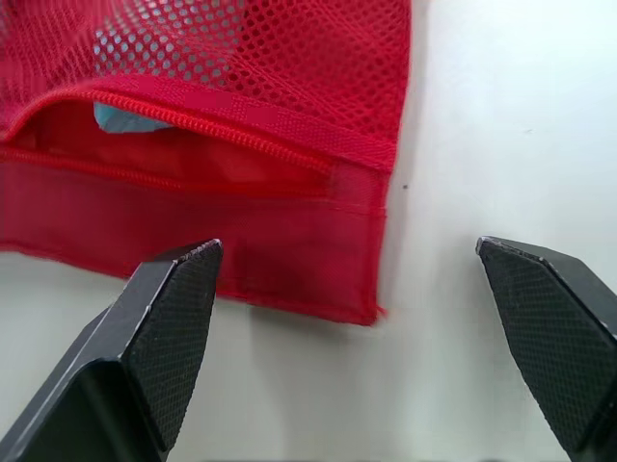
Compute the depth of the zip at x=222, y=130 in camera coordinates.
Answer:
I'd say 10 centimetres.
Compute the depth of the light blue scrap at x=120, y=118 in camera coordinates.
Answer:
I'd say 11 centimetres.
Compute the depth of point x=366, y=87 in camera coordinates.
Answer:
I'd say 11 centimetres.
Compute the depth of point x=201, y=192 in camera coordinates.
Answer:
I'd say 11 centimetres.
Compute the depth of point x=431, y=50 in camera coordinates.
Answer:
I'd say 12 centimetres.
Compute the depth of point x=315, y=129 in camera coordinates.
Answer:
I'd say 11 centimetres.
